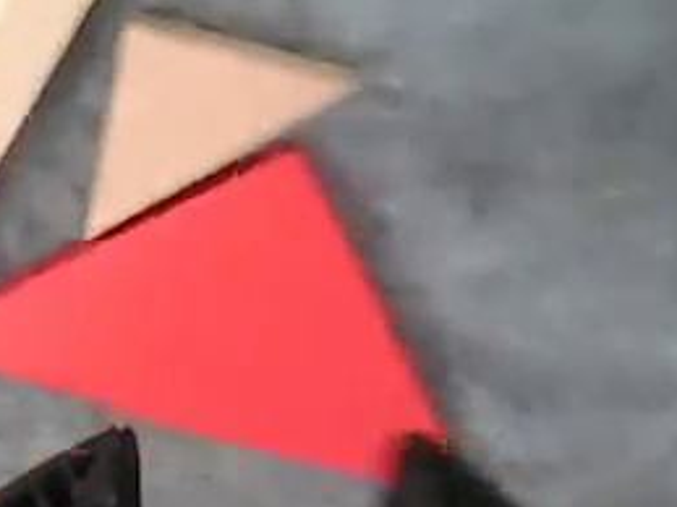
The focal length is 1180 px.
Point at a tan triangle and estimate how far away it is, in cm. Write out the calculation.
Pixel: (189, 100)
Edge pixels: (147, 15), (225, 166)
Size in pixels = √((225 - 147)² + (166 - 15)²) = 170 px
Physical size ≈ 2.5 cm
Distance = focal length × physical size / size in pixels = 1180 × 2.5 / 170 = 17.4 cm
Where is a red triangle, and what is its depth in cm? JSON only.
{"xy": [202, 322], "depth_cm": 18.6}
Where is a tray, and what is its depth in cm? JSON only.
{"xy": [1, 126], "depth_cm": 17.4}
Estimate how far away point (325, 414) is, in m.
0.19
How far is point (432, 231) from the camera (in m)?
0.19
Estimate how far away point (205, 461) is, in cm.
20.5
